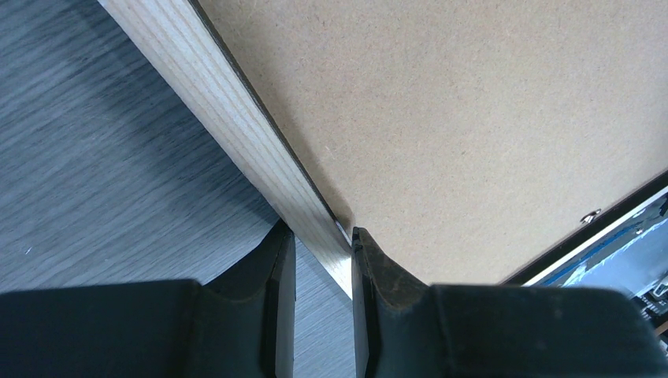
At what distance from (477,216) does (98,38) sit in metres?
0.194

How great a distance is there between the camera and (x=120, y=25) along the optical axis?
0.079 metres

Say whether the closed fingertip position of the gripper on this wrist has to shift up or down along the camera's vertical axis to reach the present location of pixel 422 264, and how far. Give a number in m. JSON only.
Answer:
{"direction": "down", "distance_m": 0.029}

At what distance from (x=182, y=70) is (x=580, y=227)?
1.047 feet

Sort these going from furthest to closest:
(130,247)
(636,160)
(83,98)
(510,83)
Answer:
(636,160) → (510,83) → (130,247) → (83,98)

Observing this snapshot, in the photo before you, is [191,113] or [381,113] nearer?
[191,113]

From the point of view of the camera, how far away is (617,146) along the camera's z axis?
223 millimetres

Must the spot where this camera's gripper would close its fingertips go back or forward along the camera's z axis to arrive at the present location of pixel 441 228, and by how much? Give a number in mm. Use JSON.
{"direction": "forward", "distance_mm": 46}

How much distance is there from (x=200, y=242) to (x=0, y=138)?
0.224ft

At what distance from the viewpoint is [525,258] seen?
0.879 ft

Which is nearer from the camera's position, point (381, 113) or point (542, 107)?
point (381, 113)

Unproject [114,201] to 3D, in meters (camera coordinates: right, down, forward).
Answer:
(-0.073, 0.004, 0.112)

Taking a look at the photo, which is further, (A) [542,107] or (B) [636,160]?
(B) [636,160]

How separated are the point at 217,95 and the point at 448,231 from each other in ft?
0.507

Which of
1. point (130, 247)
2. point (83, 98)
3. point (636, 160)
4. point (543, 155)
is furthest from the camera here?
point (636, 160)

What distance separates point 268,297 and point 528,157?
0.173 metres

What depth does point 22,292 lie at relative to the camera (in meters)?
0.033

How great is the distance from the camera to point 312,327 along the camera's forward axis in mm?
217

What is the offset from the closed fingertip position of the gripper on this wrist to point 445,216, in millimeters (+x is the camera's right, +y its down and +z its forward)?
(65, -4, 40)

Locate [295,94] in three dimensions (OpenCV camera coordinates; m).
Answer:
(-0.013, -0.032, 0.113)

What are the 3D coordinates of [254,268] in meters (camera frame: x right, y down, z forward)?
(-0.021, 0.021, 0.092)

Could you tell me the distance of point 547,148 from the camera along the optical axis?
0.190 meters

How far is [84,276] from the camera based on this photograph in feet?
0.405

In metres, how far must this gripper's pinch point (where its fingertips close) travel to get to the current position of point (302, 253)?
0.026

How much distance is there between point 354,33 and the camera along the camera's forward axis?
107 millimetres

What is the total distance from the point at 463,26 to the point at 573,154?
0.453ft

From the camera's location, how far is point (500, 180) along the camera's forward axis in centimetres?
19.0
